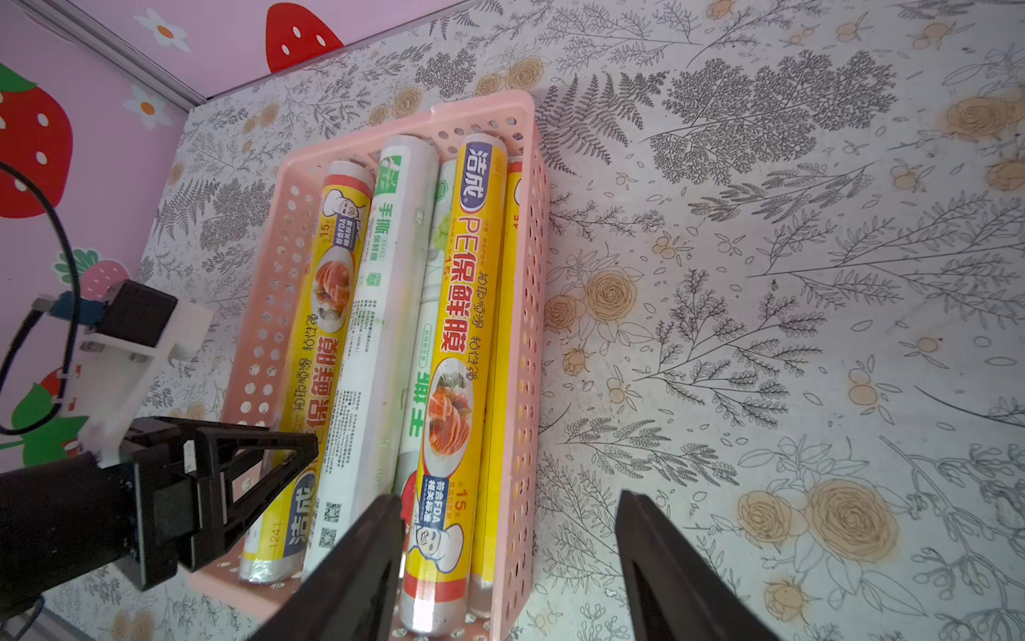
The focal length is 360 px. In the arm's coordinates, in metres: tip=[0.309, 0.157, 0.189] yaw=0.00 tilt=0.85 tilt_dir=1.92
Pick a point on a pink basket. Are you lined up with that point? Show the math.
Pink basket: at (499, 114)
Going straight down, the gripper lands at: (599, 473)
Offset right in the picture ≈ -0.044 m
Offset up in the picture ≈ 0.235 m
Picture right, in the arm's axes = (cos(yaw), sin(yaw)) = (cos(0.00), sin(0.00)) = (1.000, 0.000)
Picture up, in the arm's axes = (-sin(yaw), cos(yaw)) = (0.000, 1.000)
Move = offset right · picture right + offset up · picture up = -0.044 · (1.000, 0.000) + 0.235 · (0.000, 1.000) = (-0.044, 0.235) m
Target = tip + move = (0.309, 0.157) + (-0.044, 0.235) = (0.265, 0.392) m
Length of the move = √((-0.044)² + 0.235²) = 0.239 m
Lined up (within 0.02 m)? 0.239 ≥ 0.02, so no
